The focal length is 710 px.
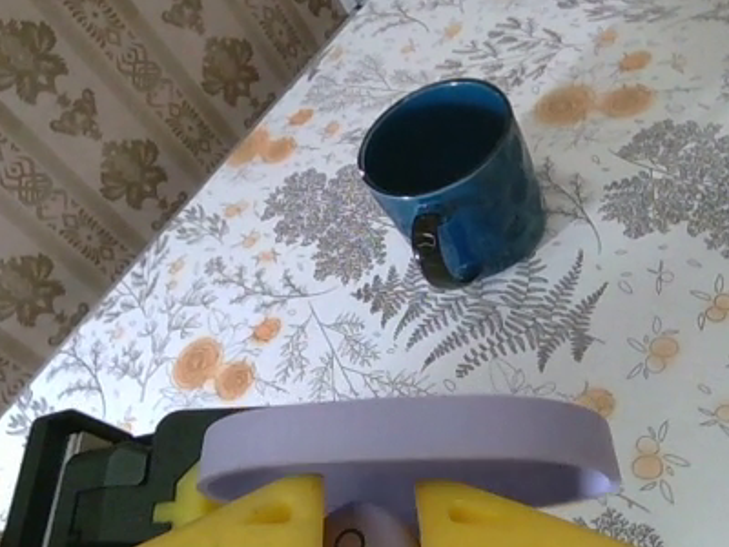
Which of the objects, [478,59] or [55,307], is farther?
[55,307]

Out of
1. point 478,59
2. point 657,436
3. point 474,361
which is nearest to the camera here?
point 657,436

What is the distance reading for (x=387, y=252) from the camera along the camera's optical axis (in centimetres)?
47.2

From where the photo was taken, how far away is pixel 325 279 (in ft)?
1.587

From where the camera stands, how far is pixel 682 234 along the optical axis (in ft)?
1.247

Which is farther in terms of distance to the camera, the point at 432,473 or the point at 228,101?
the point at 228,101

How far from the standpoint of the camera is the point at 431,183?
435 millimetres

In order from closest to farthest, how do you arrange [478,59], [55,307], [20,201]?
1. [478,59]
2. [20,201]
3. [55,307]

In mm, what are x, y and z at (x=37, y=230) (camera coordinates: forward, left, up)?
(615, 285, 37)

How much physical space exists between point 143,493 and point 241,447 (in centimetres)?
5.2

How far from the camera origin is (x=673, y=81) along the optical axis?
44.7 centimetres

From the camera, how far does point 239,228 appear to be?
1.837 feet

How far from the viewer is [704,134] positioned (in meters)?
0.412

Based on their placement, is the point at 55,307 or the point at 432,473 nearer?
the point at 432,473

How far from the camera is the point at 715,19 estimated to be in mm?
463

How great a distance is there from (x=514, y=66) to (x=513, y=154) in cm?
19.0

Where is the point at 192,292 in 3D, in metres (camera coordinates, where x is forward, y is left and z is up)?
(0.541, 0.131, -0.014)

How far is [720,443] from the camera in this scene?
312 millimetres

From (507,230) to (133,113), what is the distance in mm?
404

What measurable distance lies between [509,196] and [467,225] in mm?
27

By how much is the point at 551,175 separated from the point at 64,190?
0.420 m

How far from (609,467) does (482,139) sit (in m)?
0.338

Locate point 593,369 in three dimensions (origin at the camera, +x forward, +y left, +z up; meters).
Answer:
(0.358, -0.114, -0.048)
